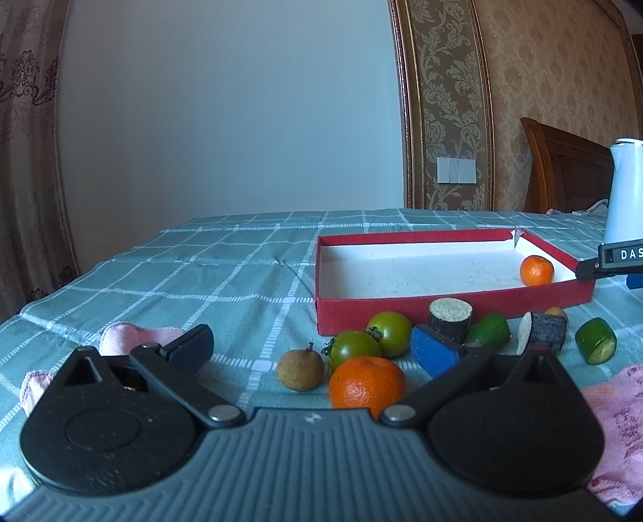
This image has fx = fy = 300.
(1) Tell me if the brown fruit seen at (300, 368) would slide into a 2 cm opening without touching the sides. (yes/no)
Solution: no
(2) Estimate how far from the lens the red box is. Answer in cm.
Solution: 35.8 cm
(3) Judging from the image, how far is the pink towel seen at (119, 337) from the red box seen at (365, 274) in cm?
Solution: 27.4 cm
(4) Estimate, in the real 3D scene, the distance from the green fruit seen at (389, 329) to the brown fruit seen at (300, 368). Answer in cm.
Solution: 6.9 cm
